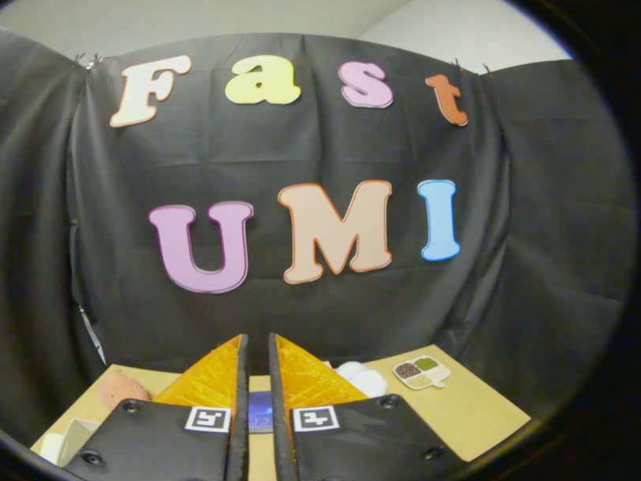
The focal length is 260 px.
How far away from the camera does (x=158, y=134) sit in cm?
62.8

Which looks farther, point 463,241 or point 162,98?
point 463,241

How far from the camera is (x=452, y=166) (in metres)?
0.851

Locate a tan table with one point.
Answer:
(470,416)

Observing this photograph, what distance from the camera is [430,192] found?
840 millimetres

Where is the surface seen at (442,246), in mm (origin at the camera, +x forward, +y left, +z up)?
(867, -443, -24)

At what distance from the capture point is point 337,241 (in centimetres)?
78.7

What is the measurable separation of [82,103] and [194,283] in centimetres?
89.2

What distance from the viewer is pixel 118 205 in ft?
2.041

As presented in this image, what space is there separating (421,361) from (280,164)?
2.745ft

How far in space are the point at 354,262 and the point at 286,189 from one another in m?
0.329

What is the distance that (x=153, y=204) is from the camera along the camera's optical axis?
0.656 m

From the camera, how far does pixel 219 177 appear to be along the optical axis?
2.269 feet

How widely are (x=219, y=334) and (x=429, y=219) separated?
82.9cm

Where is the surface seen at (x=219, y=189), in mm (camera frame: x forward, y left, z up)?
(697, 288, 170)

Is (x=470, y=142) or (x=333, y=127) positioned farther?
(x=470, y=142)

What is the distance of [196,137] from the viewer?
661 millimetres
